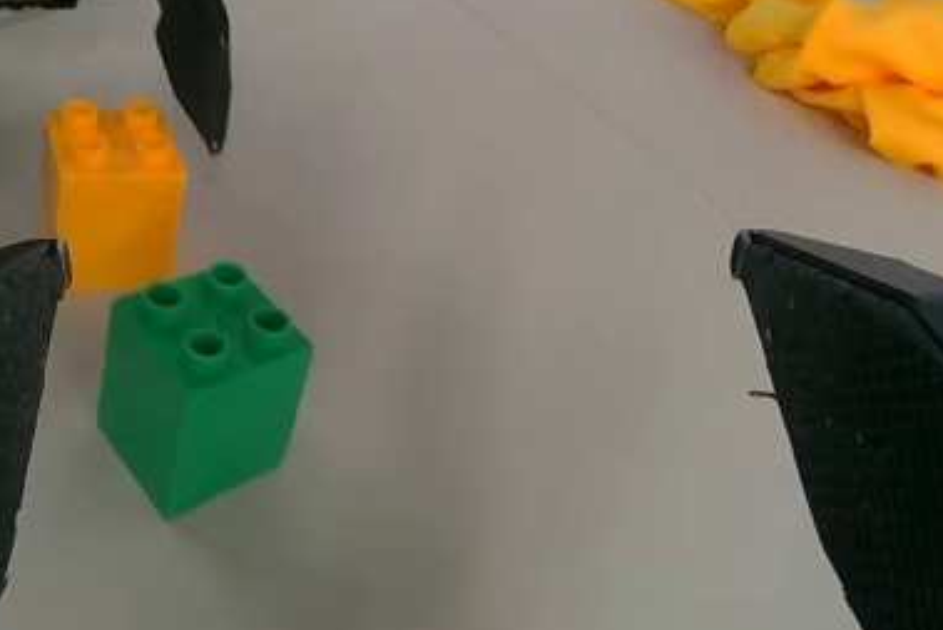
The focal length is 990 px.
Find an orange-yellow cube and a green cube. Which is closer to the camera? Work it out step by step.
Orange-yellow cube: pixel (113, 163), depth ≈ 24.5 cm
Green cube: pixel (207, 364), depth ≈ 19.5 cm
Compare the depths: 19.5 < 24.5
Answer: green cube
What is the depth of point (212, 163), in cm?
32.0
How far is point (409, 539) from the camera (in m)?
0.220
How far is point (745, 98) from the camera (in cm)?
47.4
